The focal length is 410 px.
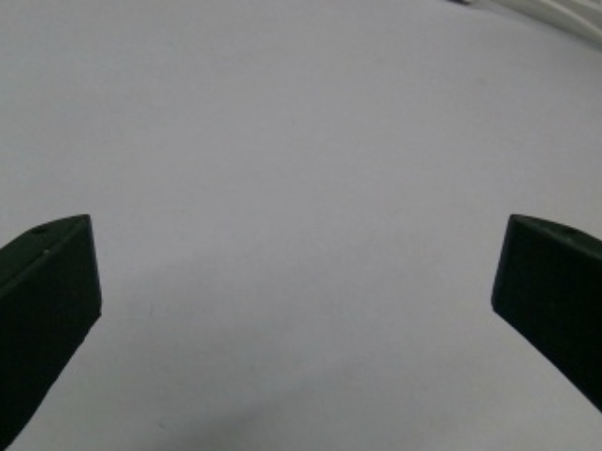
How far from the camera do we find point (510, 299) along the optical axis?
95mm

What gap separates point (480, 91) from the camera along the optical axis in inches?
11.81

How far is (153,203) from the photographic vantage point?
183 millimetres

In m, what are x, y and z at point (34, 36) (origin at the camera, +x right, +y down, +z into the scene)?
(-0.164, -0.117, 0.238)

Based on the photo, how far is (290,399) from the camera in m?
0.15

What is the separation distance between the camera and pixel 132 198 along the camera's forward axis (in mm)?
183

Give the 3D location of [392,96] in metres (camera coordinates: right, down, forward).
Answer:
(0.059, -0.085, 0.274)

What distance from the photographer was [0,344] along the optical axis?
58 millimetres

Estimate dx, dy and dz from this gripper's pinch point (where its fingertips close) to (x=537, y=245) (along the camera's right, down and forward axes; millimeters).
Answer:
(47, 2, -25)

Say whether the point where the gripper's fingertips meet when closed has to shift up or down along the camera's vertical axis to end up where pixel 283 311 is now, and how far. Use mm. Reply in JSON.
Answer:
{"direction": "down", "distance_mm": 33}

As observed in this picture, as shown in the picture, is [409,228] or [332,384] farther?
[409,228]

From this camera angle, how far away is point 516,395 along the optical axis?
166mm

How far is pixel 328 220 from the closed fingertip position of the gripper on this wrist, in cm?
8.8

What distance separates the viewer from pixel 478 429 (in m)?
0.15

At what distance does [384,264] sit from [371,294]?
1.8cm

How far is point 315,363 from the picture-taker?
0.511 feet

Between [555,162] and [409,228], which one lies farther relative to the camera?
[555,162]

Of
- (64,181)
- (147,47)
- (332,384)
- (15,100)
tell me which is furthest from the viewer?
(147,47)

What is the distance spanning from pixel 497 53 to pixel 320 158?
0.21 meters

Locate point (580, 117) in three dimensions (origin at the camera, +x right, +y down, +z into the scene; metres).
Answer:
(0.198, -0.077, 0.305)

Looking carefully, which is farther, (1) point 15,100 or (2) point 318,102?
(2) point 318,102

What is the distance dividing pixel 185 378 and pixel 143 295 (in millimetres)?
37

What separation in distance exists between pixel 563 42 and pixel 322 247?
1.117ft

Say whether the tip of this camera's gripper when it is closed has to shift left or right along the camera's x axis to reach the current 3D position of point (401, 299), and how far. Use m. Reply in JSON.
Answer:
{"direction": "right", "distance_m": 0.042}

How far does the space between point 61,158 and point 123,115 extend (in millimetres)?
42

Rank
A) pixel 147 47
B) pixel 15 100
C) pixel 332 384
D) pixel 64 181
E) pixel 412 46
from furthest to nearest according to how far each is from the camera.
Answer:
pixel 412 46
pixel 147 47
pixel 15 100
pixel 64 181
pixel 332 384

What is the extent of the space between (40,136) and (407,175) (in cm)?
19.2
